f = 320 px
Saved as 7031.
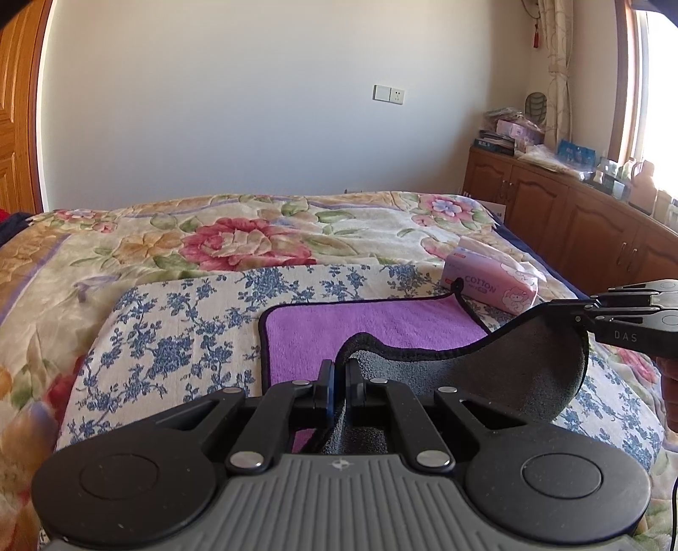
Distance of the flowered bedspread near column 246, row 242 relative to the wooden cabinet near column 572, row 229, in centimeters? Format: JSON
{"answer_cm": 125.6}
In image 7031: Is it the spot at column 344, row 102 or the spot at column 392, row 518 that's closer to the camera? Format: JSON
{"answer": "spot at column 392, row 518"}
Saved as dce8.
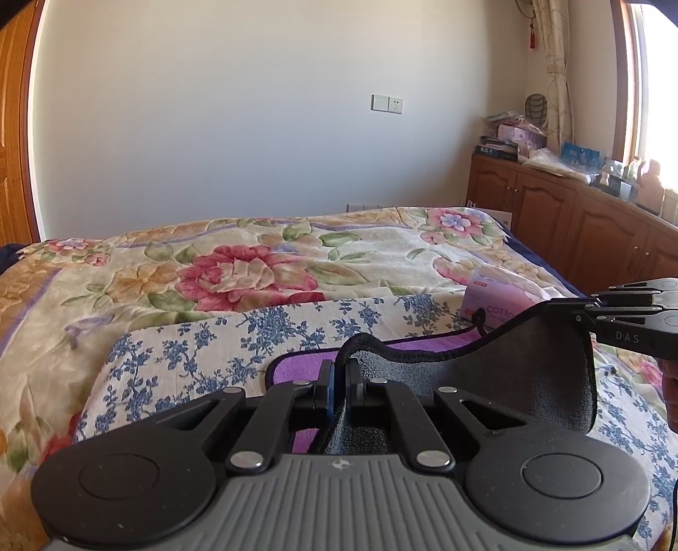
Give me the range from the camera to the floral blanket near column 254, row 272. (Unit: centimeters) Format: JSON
{"answer_cm": 56.8}
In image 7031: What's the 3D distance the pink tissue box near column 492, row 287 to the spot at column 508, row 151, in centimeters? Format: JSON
{"answer_cm": 137.0}
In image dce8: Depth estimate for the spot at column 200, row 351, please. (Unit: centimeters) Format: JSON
{"answer_cm": 34.1}
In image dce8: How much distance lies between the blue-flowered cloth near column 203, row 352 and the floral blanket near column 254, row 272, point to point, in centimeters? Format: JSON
{"answer_cm": 25.3}
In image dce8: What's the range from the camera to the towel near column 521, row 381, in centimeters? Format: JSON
{"answer_cm": 21.1}
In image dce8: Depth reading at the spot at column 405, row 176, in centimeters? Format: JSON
{"answer_cm": 157.6}
